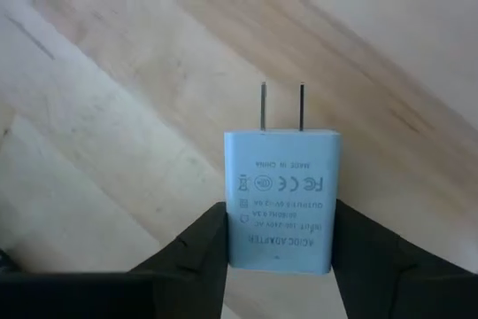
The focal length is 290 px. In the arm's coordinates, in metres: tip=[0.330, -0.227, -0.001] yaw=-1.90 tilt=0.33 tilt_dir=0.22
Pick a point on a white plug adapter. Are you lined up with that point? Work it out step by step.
White plug adapter: pixel (281, 160)
Going straight down, the gripper lands at: (280, 212)
Offset right in the image ≈ 0.001 m
Offset up in the image ≈ 0.021 m
Image right, in the arm's axes = (cos(yaw), sin(yaw)) = (cos(-1.90), sin(-1.90)) = (-0.323, -0.946)
Image up, in the arm's axes = (-sin(yaw), cos(yaw)) = (0.946, -0.323)
Move = offset right · image right + offset up · image up = 0.001 · (-0.323, -0.946) + 0.021 · (0.946, -0.323) = (0.020, -0.008) m
New position = tip + move = (0.330, -0.227) + (0.020, -0.008) = (0.350, -0.235) m
Length of the move = √(0.020² + (-0.008)²) = 0.022 m
Lined up (within 0.02 m)? 0.022 ≥ 0.02, so no
